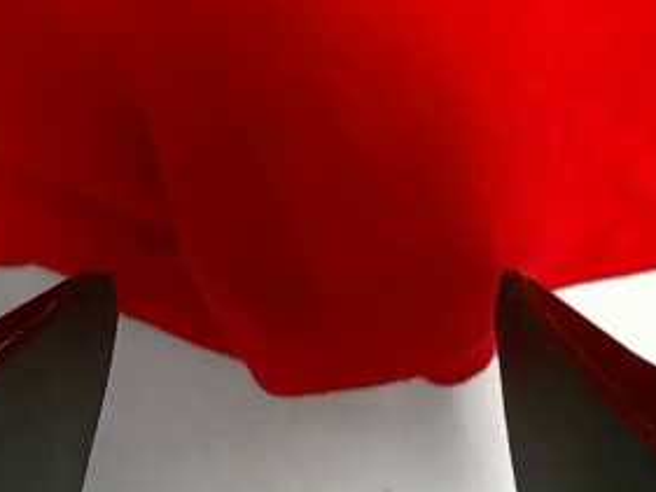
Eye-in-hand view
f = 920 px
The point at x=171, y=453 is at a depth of 202 mm.
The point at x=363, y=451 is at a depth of 202 mm.
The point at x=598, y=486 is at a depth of 94 mm.
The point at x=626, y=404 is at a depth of 93 mm.
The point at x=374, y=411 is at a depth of 199 mm.
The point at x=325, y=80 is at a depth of 149 mm.
